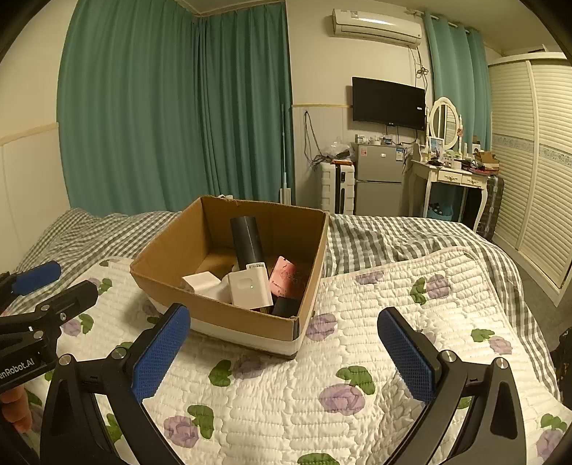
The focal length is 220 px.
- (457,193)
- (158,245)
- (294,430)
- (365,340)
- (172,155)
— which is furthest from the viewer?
(457,193)

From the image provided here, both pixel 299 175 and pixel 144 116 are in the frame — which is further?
pixel 299 175

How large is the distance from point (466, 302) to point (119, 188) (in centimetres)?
159.1

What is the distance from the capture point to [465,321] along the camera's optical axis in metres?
0.22

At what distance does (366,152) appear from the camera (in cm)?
162.1

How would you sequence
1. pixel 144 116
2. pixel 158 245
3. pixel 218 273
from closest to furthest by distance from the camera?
pixel 158 245 < pixel 218 273 < pixel 144 116

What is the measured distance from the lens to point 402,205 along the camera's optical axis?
1977mm

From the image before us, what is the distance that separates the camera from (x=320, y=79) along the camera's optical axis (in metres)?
1.76

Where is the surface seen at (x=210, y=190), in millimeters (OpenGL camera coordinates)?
(-805, 451, -2300)

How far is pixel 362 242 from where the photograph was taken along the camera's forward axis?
0.41 metres

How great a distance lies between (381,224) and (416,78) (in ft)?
7.00

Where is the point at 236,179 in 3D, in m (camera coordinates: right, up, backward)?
(-0.526, 0.565, -2.297)

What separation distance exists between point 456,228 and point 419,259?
26.9cm

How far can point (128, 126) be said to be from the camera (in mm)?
1057

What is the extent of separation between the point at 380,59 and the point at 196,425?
2556 mm

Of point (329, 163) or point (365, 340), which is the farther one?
point (329, 163)

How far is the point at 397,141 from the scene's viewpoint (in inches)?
73.03

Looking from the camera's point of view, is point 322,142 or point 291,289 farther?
point 322,142

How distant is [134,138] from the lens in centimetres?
113.5

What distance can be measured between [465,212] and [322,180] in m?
1.66

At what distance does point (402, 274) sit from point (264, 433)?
297 millimetres

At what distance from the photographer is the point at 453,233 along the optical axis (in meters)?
0.44

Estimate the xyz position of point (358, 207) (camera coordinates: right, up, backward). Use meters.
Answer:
(0.608, 0.213, -1.806)
